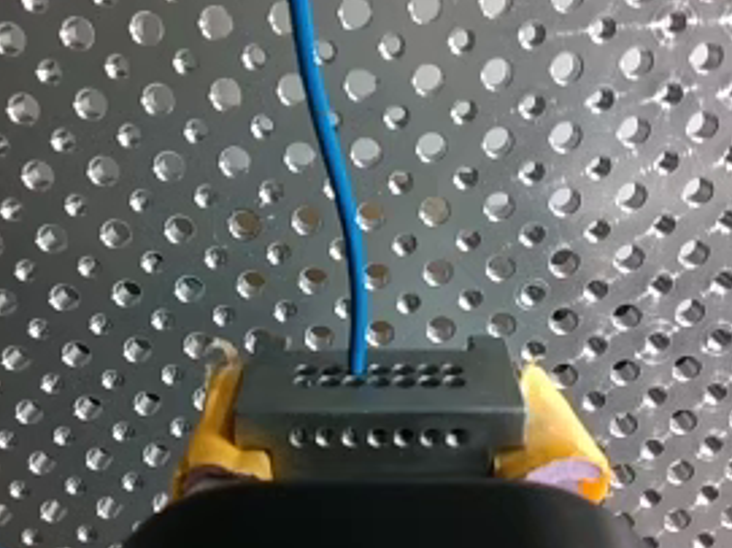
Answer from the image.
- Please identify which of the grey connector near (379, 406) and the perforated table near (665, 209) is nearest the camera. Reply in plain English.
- It's the grey connector.
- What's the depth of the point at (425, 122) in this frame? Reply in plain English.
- Close to 24.4 cm.
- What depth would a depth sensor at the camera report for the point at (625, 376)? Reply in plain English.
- I'd say 27.5 cm.
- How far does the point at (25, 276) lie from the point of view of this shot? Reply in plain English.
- I'd estimate 26.1 cm.
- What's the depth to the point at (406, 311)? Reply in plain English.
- 26.5 cm, roughly.
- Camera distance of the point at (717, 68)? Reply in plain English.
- I'd estimate 23.9 cm.
